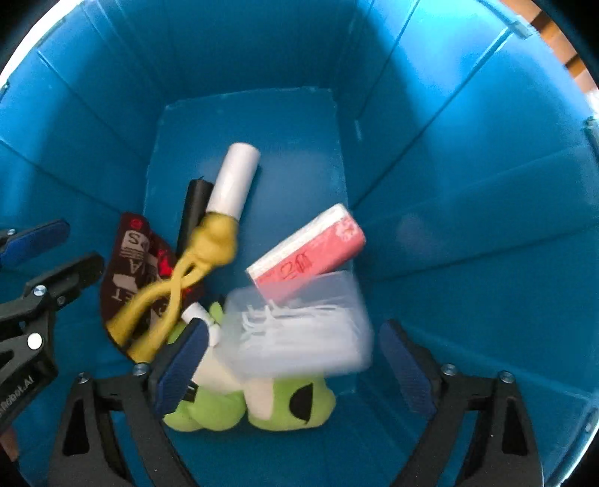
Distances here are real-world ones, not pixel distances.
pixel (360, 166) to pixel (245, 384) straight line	28 cm
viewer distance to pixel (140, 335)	22 cm
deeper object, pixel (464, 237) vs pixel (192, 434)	Pixel (192, 434)
